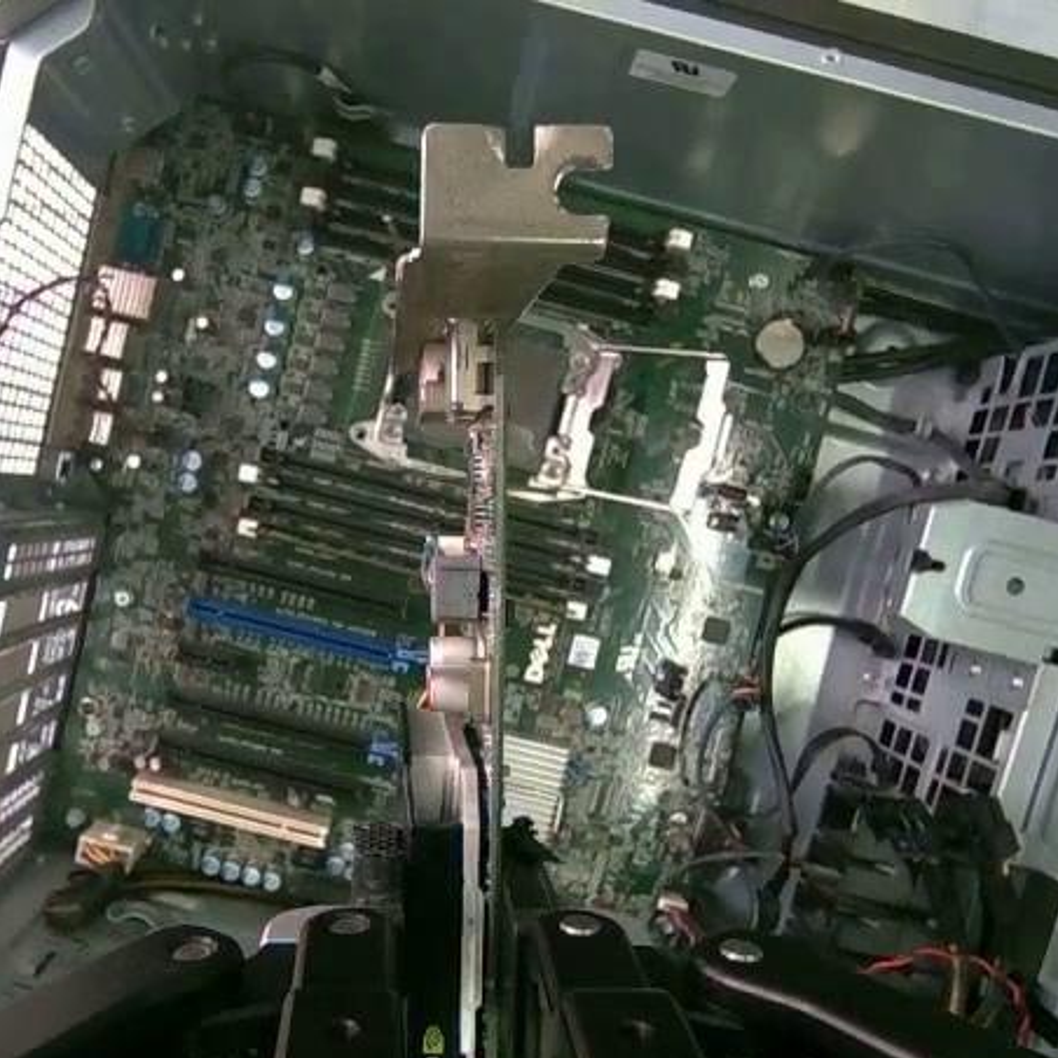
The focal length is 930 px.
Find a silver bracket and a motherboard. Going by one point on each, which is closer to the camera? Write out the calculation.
Silver bracket: at (1007, 584), depth ~ 31.1 cm
Motherboard: at (279, 502), depth ~ 38.9 cm
Depths: 31.1 < 38.9
Answer: silver bracket
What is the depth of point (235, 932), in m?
0.376
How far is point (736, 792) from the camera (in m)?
0.404
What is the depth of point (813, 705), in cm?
41.0
